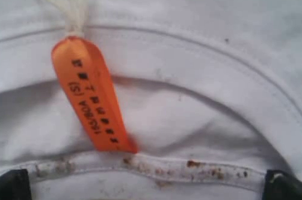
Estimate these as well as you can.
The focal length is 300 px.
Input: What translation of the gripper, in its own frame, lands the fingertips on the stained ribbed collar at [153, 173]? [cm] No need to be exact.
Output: 0 cm right, 0 cm up and 1 cm forward
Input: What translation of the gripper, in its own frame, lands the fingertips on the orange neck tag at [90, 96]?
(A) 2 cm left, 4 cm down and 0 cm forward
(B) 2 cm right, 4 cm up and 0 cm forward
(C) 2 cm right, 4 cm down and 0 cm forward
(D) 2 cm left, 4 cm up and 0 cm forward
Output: D
